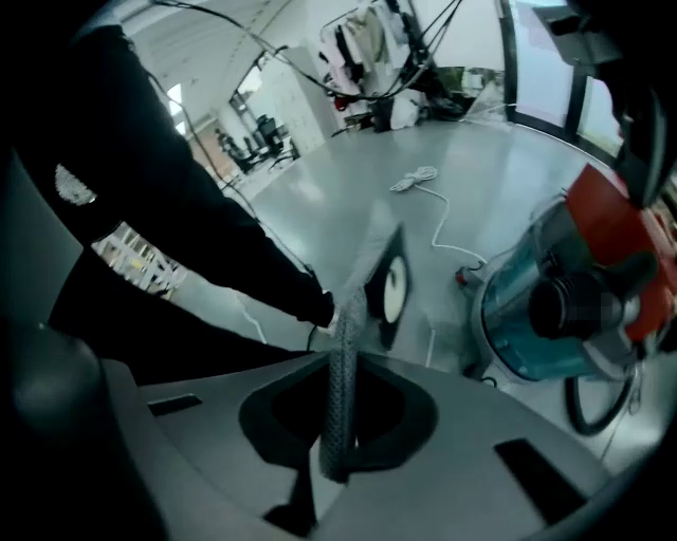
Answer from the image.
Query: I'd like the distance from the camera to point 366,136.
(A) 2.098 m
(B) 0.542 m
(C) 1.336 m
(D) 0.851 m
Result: (C)
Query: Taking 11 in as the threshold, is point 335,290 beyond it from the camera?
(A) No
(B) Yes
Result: (B)
